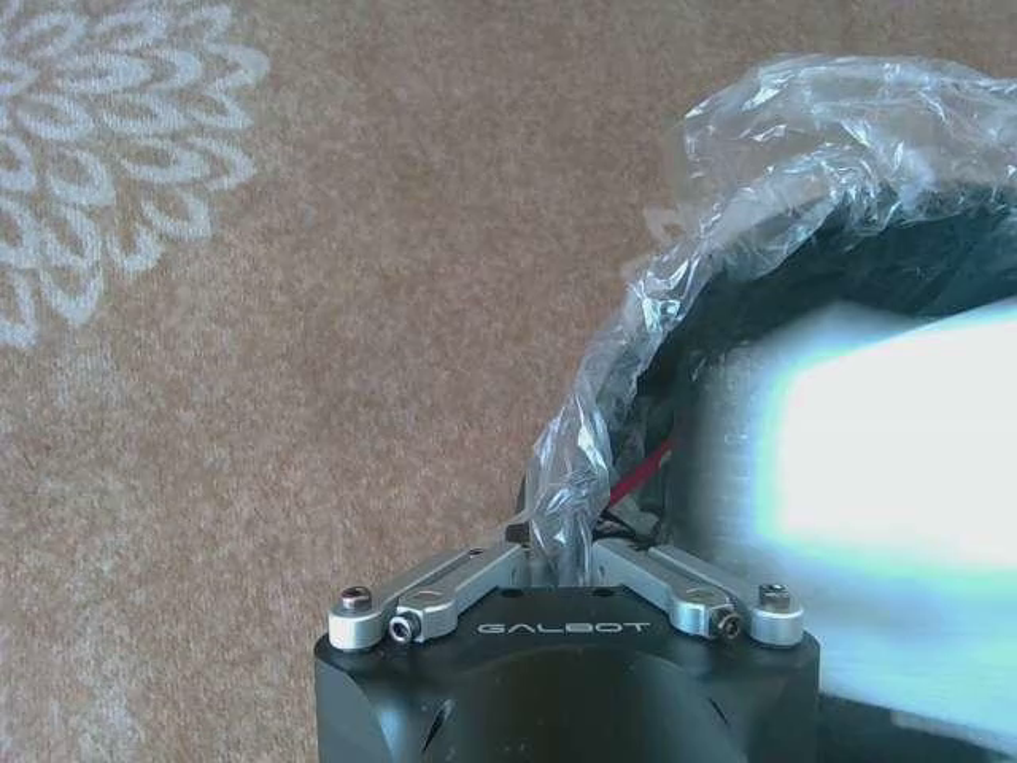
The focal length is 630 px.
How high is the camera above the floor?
It's 43 cm up.

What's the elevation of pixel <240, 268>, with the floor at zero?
It's 0 cm up.

